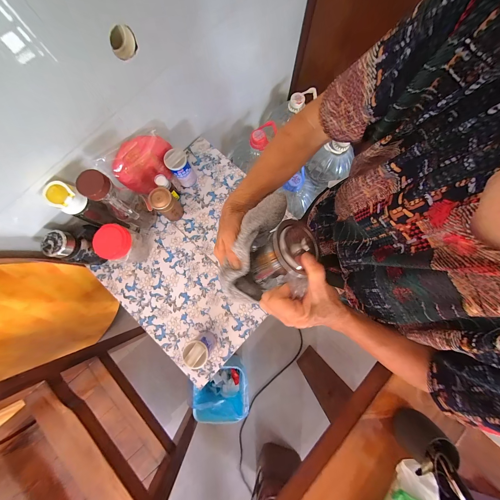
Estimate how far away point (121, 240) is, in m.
0.587
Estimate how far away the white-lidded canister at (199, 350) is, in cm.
58.4
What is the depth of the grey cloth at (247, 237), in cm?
30.5
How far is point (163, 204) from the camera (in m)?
0.617
